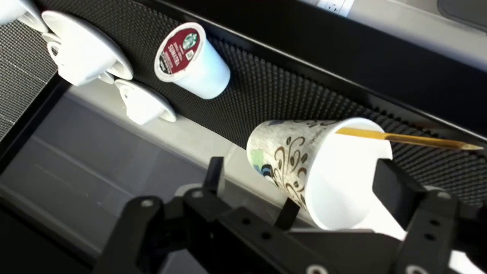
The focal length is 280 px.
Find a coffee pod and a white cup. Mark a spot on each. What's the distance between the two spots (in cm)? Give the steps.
Coffee pod: at (190, 66), depth ≈ 20.1 cm
White cup: at (83, 59), depth ≈ 34.5 cm
Difference across the image ≈ 16.6 cm
Depth difference = 34.5 - 20.1 = 14.4 cm
Total distance = √(difference across the image² + depth difference²) = √(16.6² + 14.4²) = 22.0 cm
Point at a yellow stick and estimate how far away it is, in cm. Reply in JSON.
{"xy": [415, 140], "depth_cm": 20.1}
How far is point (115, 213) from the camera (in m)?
0.50
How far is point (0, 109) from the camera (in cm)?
52.6
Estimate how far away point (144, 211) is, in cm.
10.1
